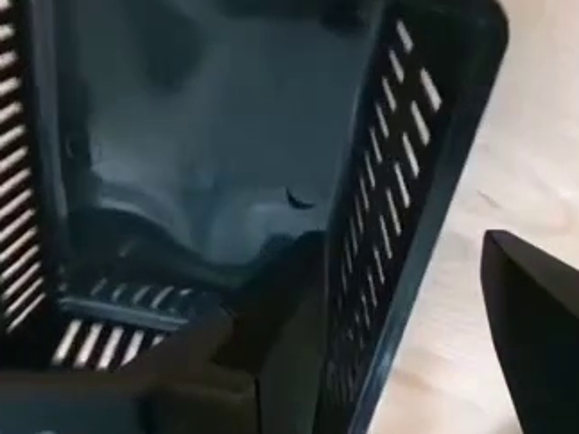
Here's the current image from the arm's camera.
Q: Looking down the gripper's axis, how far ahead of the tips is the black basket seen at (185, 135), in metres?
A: 0.054
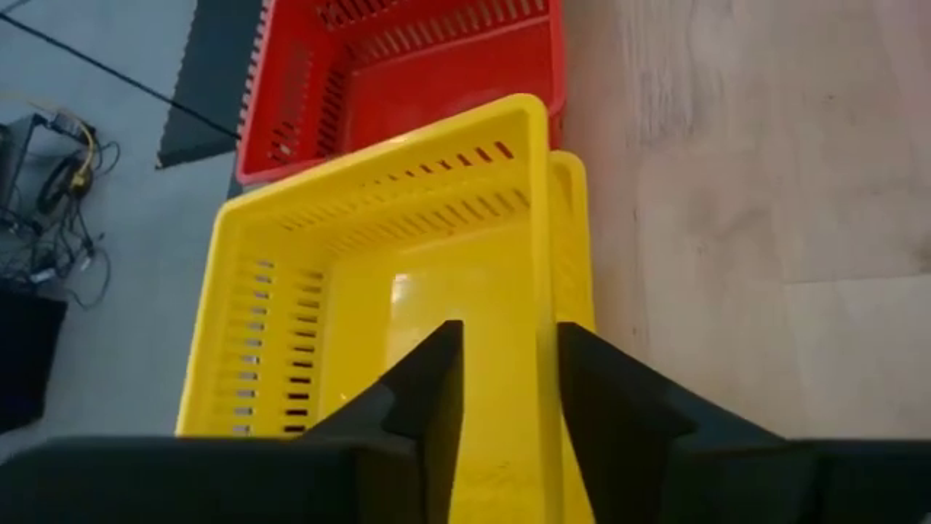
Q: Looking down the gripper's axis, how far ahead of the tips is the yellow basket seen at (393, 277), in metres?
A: 0.109
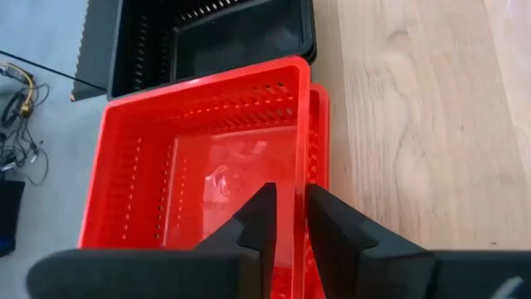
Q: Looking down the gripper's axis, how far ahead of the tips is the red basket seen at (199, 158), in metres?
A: 0.105
